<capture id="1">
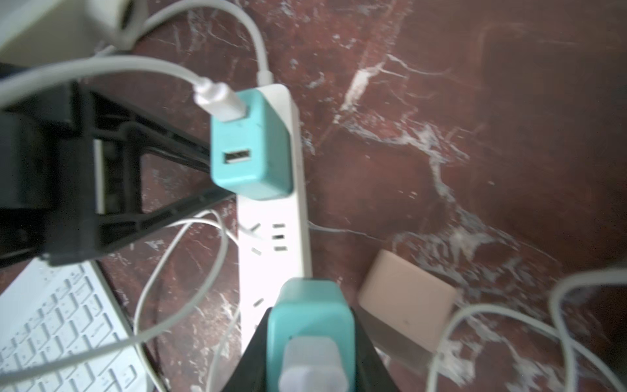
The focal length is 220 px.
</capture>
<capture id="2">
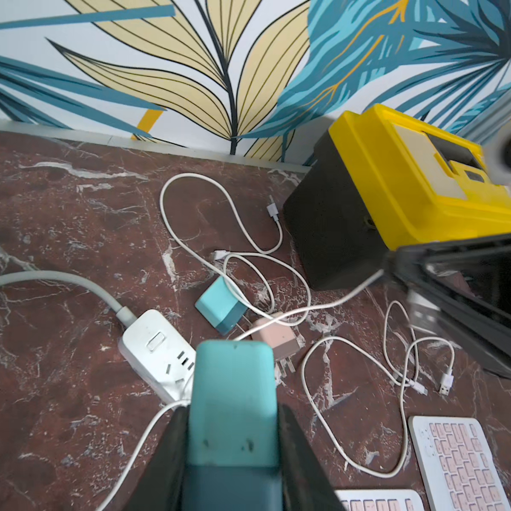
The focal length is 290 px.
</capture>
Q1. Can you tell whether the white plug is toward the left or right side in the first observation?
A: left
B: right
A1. A

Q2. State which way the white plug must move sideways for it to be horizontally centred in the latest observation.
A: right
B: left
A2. A

